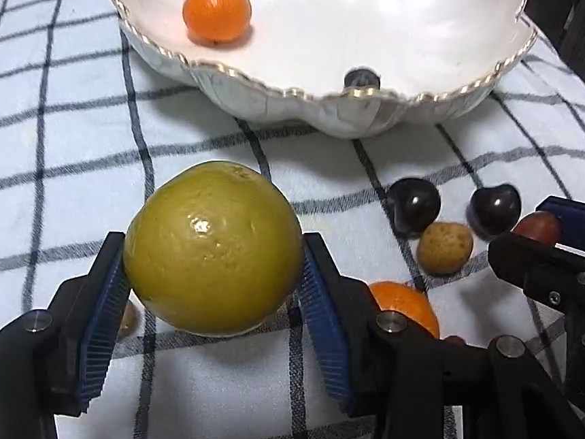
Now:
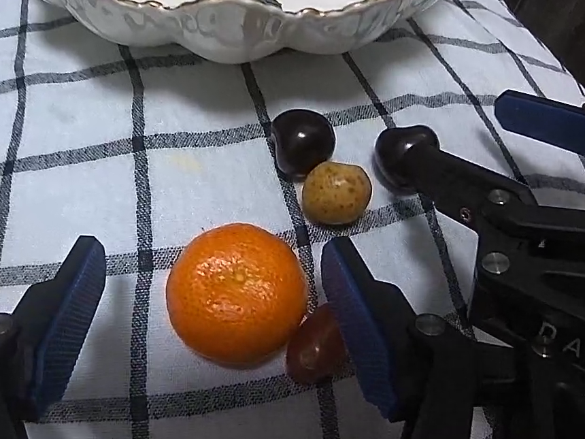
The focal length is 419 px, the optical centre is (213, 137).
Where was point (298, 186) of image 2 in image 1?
[412, 242]
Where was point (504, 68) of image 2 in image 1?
[562, 119]
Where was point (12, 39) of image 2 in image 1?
[122, 108]
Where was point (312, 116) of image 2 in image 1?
[421, 183]
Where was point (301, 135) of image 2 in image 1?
[415, 199]
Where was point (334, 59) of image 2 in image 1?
[429, 127]
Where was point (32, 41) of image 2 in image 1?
[145, 111]
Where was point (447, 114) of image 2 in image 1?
[521, 167]
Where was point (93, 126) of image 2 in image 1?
hidden
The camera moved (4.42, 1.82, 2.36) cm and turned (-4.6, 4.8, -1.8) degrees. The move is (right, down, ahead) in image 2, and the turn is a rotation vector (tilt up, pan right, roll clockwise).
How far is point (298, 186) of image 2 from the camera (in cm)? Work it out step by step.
Match in image 1: (412, 242)
Lens distortion: too large to triangulate
Depth by eye ≈ 17.2 cm
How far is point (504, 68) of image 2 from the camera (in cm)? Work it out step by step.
Match in image 1: (562, 119)
Lens distortion: too large to triangulate
Depth by eye ≈ 21.2 cm
